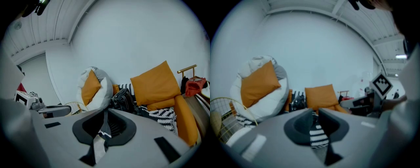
Comparing how far point (322, 106) and the backpack seen at (296, 100) are from the camera, the farther is point (322, 106).
The photo places point (305, 76) at a depth of 831 mm.
Of point (337, 82) and point (314, 109), the one sitting further away is point (337, 82).
The Euclidean distance from the backpack seen at (296, 100) to point (315, 66) measures 640 mm.
Going straight from point (339, 91) to point (329, 76) covers 349 mm.
Taking depth into account, point (337, 82) and point (314, 109) are 665 mm apart.
The distance between the lens and point (329, 76) is 911 mm.
